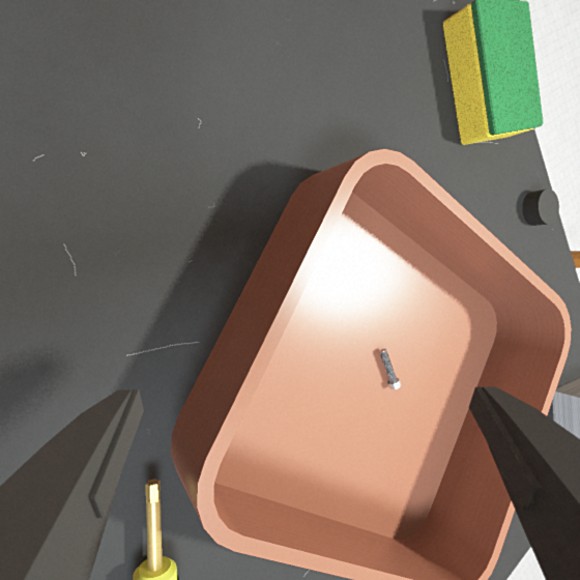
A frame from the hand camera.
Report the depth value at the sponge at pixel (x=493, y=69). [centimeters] 30.8 centimeters.
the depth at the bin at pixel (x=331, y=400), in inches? 11.4 inches.
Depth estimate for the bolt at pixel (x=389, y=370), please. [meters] 0.305 meters.
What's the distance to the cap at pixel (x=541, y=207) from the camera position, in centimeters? 37.1 centimeters.
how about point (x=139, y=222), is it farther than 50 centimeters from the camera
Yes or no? No.
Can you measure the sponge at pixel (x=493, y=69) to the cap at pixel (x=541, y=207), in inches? 5.3 inches.
